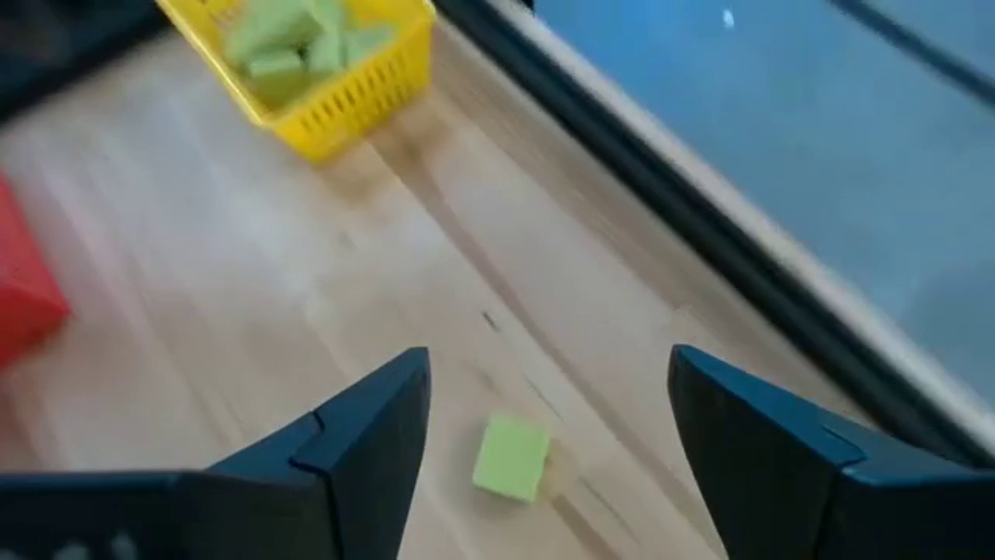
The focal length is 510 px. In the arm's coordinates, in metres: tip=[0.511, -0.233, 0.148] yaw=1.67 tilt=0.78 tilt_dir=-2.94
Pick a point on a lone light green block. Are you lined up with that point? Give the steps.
Lone light green block: at (510, 458)
Spot straight below the gripper: (558, 443)
Error right in the image ≈ -0.022 m
Error up in the image ≈ -0.008 m
Image right, in the arm's axes = (cos(yaw), sin(yaw)) = (cos(1.67), sin(1.67)) = (-0.099, 0.995)
Image up, in the arm's axes = (-sin(yaw), cos(yaw)) = (-0.995, -0.099)
Move = error right × image right + error up × image up = -0.022 × (-0.099, 0.995) + (-0.008) × (-0.995, -0.099) = (0.010, -0.021) m
Goal = tip + move = (0.511, -0.233) + (0.010, -0.021) = (0.521, -0.254) m
Length of the move = √(0.010² + (-0.021)²) = 0.023 m
Lined up (within 0.02 m)? 0.023 ≥ 0.02, so no
